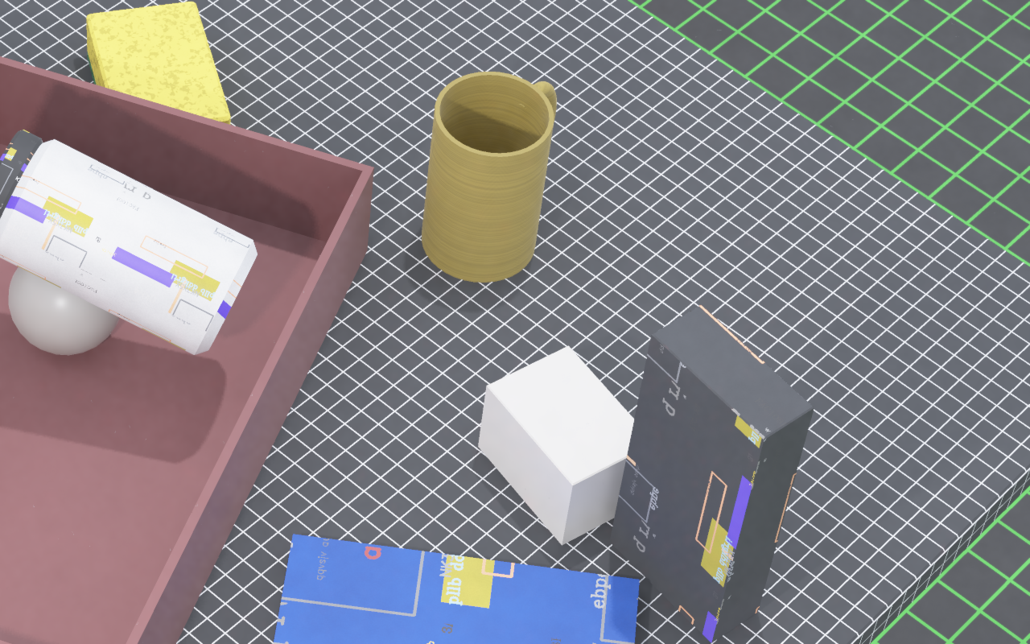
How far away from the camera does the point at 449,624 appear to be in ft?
5.222

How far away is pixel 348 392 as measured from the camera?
1.710 metres

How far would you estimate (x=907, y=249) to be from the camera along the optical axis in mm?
1831

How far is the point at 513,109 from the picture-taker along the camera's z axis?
5.760 ft

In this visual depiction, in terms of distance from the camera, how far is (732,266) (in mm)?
1806

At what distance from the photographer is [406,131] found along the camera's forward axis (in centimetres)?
185.7

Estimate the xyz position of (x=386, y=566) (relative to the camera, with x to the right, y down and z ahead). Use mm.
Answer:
(-72, 138, 1614)

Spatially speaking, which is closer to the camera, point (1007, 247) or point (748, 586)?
point (748, 586)

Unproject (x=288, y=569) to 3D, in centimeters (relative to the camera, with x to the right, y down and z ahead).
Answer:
(-12.7, 13.9, 160.6)

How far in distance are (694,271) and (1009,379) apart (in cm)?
20.6

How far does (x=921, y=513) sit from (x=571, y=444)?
0.729ft

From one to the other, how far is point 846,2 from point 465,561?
1.662 metres

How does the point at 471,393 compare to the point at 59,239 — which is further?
the point at 471,393

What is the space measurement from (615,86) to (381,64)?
0.156m

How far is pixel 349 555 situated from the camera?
1.616 m

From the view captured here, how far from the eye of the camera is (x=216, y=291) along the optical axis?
5.269 ft

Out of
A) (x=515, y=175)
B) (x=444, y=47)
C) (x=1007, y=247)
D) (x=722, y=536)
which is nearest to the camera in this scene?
(x=722, y=536)
